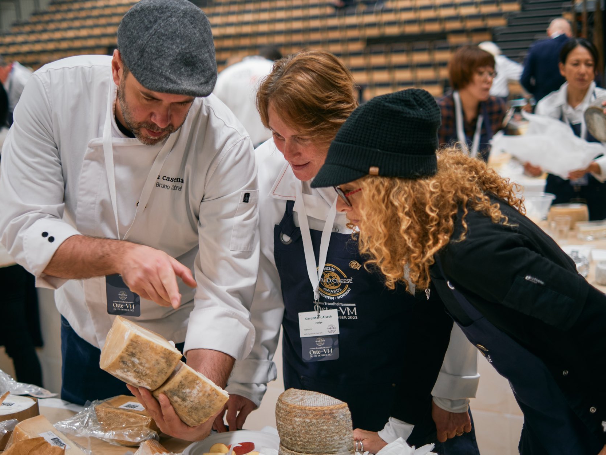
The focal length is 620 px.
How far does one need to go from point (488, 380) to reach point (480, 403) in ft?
0.32

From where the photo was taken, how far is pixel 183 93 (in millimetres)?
1166

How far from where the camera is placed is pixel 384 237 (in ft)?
3.54

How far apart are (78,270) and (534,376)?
909 millimetres

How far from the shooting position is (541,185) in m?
4.04

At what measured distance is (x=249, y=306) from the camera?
1458 millimetres

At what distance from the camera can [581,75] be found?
340 cm

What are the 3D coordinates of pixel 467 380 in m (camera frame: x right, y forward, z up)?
(0.38, 1.45, -0.36)

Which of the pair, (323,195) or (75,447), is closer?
(75,447)

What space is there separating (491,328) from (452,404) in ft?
1.29

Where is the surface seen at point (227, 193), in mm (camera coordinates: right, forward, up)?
(-176, 1438, 79)

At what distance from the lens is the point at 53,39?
1525 centimetres

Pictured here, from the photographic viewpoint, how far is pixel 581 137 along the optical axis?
338 centimetres

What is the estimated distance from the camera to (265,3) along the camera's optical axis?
1432 centimetres

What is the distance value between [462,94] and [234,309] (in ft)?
9.13

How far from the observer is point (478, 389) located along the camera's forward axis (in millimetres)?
2315

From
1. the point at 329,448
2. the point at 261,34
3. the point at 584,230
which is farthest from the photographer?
the point at 261,34

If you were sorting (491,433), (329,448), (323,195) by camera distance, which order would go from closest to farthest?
(329,448)
(323,195)
(491,433)

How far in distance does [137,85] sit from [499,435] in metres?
1.84

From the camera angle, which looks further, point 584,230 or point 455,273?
point 584,230

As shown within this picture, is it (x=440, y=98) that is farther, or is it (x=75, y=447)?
(x=440, y=98)

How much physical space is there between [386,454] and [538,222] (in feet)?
7.39

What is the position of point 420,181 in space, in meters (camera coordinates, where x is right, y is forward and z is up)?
(0.20, 1.08, 0.08)
